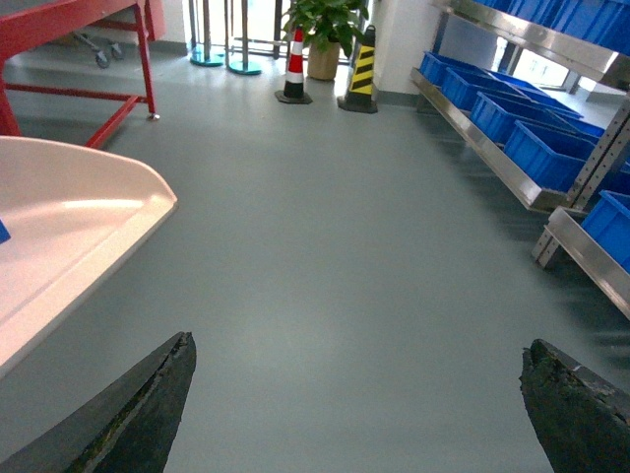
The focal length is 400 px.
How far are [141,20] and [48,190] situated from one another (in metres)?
2.450

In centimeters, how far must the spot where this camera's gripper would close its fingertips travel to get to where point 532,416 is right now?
4.5

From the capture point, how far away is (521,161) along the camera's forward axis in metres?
1.832

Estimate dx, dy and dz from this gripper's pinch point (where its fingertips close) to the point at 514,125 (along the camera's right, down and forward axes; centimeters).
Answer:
(96.8, -63.9, 189.0)

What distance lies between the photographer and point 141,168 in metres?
0.297

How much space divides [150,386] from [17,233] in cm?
27.1

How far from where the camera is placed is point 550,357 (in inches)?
3.46

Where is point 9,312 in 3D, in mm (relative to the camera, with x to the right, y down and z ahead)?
(-178, 38, 223)

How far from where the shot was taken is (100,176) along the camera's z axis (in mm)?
297

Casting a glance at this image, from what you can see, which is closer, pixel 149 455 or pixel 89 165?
pixel 149 455

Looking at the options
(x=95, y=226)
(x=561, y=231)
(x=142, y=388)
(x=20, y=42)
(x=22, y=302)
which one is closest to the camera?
(x=142, y=388)

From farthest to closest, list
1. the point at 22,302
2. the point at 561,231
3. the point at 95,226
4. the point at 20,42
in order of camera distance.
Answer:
1. the point at 561,231
2. the point at 20,42
3. the point at 95,226
4. the point at 22,302

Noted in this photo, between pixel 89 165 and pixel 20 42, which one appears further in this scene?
pixel 20 42

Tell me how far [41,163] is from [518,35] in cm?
209.2

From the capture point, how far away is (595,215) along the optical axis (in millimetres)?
1444

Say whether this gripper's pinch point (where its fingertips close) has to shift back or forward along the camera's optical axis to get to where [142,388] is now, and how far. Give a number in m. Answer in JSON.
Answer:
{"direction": "back", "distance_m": 0.026}

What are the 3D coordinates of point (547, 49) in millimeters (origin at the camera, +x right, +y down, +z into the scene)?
(928, -811, 1607)

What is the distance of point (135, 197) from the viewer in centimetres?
29.9

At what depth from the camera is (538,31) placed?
1668 mm

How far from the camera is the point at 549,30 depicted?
160.6cm

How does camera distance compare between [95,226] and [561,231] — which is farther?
[561,231]

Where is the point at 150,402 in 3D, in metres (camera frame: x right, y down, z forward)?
(-0.033, 0.030, 0.076)

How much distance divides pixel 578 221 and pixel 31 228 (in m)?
1.779

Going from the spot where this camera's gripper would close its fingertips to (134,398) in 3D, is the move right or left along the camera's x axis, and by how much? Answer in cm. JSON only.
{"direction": "left", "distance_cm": 4.4}

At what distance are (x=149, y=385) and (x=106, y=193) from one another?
0.267 meters

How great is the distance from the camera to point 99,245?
249 mm
